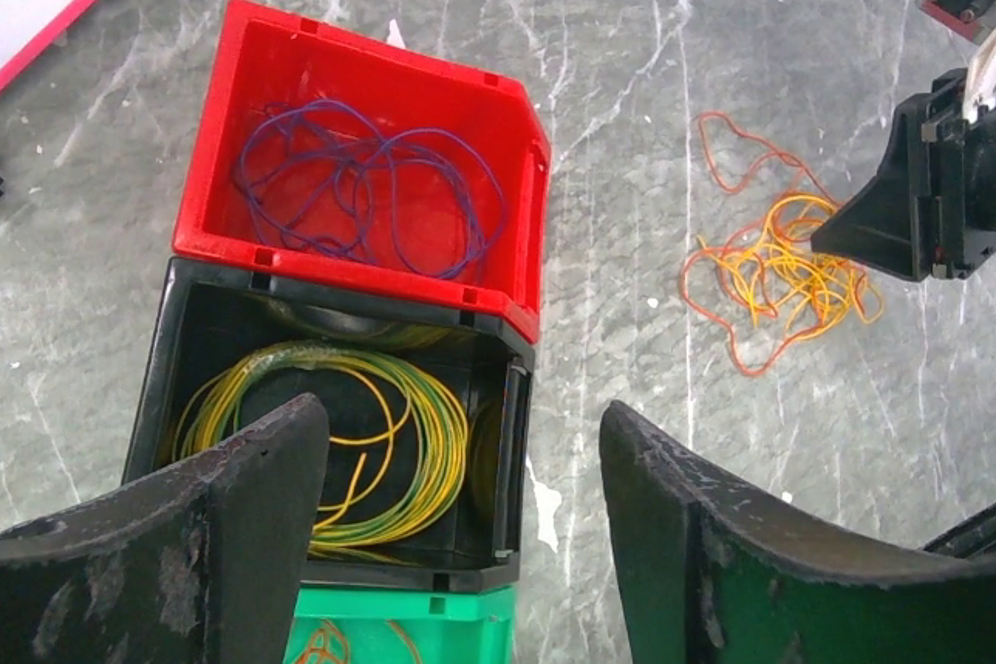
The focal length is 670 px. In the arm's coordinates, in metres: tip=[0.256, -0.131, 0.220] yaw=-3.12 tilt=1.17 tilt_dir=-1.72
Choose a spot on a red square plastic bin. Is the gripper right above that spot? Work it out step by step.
Red square plastic bin: at (291, 61)
Where the gripper would land: (320, 454)
Error right in the picture ≈ -0.036 m
Error up in the picture ≈ 0.176 m
Picture right, in the arm's axes = (cos(yaw), sin(yaw)) = (cos(-3.12), sin(-3.12)) = (-1.000, -0.022)
Picture up, in the arm's axes = (-sin(yaw), cos(yaw)) = (0.022, -1.000)
Move = error right × picture right + error up × picture up = -0.036 × (-1.000, -0.022) + 0.176 × (0.022, -1.000) = (0.040, -0.175) m
Goal = tip + move = (0.256, -0.131) + (0.040, -0.175) = (0.296, -0.306) m
Distance to move = √(0.040² + (-0.175)²) = 0.180 m
Lined up (within 0.02 m)? 0.180 ≥ 0.02, so no
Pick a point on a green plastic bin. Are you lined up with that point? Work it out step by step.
Green plastic bin: at (443, 635)
Where the gripper would land: (320, 454)
Error right in the picture ≈ 0.066 m
Error up in the picture ≈ -0.088 m
Picture right, in the arm's axes = (cos(yaw), sin(yaw)) = (cos(-3.12), sin(-3.12)) = (-1.000, -0.022)
Picture up, in the arm's axes = (-sin(yaw), cos(yaw)) = (0.022, -1.000)
Move = error right × picture right + error up × picture up = 0.066 × (-1.000, -0.022) + (-0.088) × (0.022, -1.000) = (-0.068, 0.087) m
Goal = tip + move = (0.256, -0.131) + (-0.068, 0.087) = (0.188, -0.044) m
Distance to move = √((-0.068)² + 0.087²) = 0.110 m
Lined up (within 0.02 m)? 0.110 ≥ 0.02, so no
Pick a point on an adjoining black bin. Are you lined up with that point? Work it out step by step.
Adjoining black bin: at (232, 310)
Where the gripper would land: (320, 454)
Error right in the picture ≈ -0.050 m
Error up in the picture ≈ 0.059 m
Picture right, in the arm's axes = (cos(yaw), sin(yaw)) = (cos(-3.12), sin(-3.12)) = (-1.000, -0.022)
Picture up, in the arm's axes = (-sin(yaw), cos(yaw)) = (0.022, -1.000)
Move = error right × picture right + error up × picture up = -0.050 × (-1.000, -0.022) + 0.059 × (0.022, -1.000) = (0.051, -0.058) m
Goal = tip + move = (0.256, -0.131) + (0.051, -0.058) = (0.307, -0.189) m
Distance to move = √(0.051² + (-0.058)²) = 0.077 m
Lined up (within 0.02 m)? 0.077 ≥ 0.02, so no
